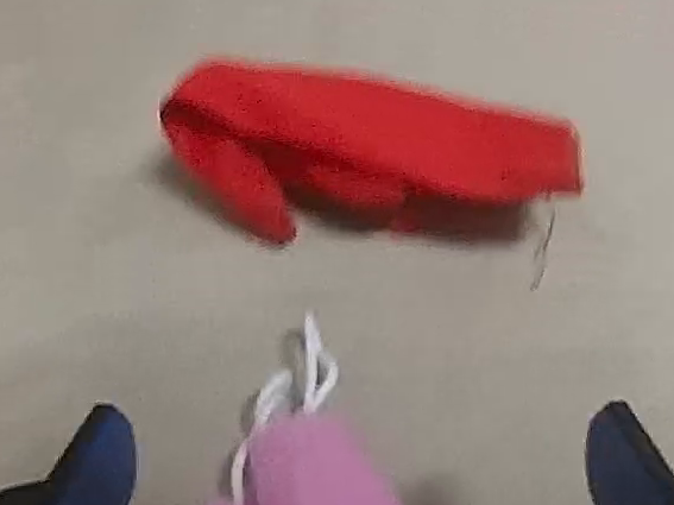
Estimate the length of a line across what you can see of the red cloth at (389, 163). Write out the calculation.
Actual size ≈ 12.5 cm
Endpoints: (168, 146), (582, 178)
Apparent size = √((582 − 168)² + (178 − 146)²) = 415 px
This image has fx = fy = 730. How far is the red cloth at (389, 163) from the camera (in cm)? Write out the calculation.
Depth = focal length × actual size ÷ apparent size = 730 × 12.5 ÷ 415 = 22.0 cm
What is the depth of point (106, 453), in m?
0.097
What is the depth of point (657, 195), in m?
0.256
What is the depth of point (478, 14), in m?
0.352
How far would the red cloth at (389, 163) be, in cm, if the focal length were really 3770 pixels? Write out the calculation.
Depth = focal length × actual size ÷ apparent size = 3770 × 12.5 ÷ 415 = 113.6 cm
